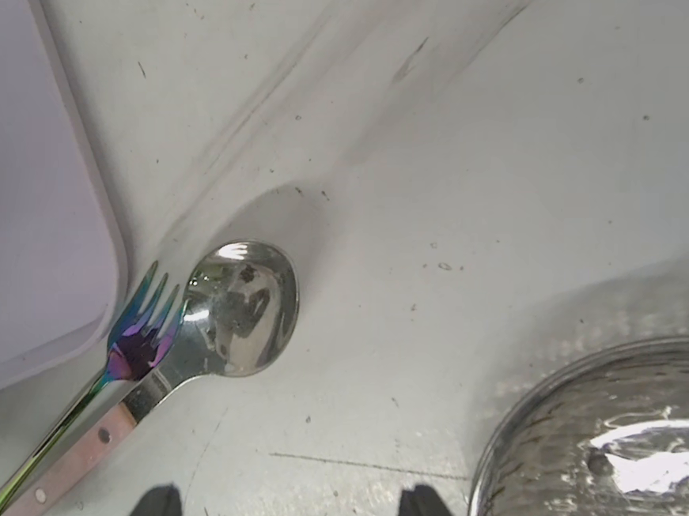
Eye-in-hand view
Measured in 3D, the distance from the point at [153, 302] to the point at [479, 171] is 12.7 centimetres.
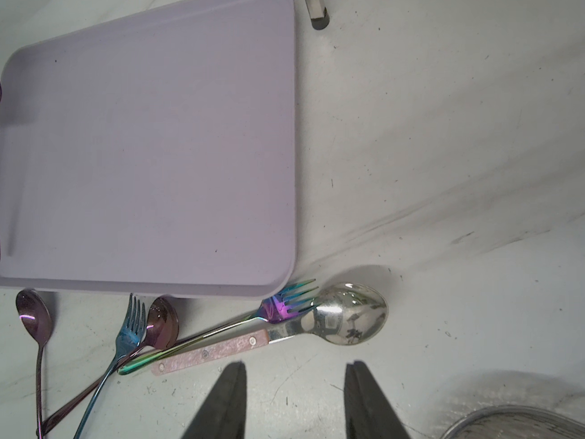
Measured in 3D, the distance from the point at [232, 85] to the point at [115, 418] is 30.6 centimetres.
